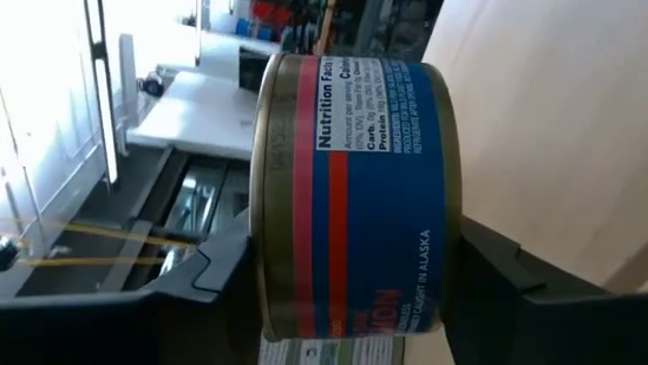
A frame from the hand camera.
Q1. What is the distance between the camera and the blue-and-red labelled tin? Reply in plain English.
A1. I'd say 7.8 cm.

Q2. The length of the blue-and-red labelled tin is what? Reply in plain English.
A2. It comes to about 6.7 cm.

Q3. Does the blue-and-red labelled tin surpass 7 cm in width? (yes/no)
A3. no

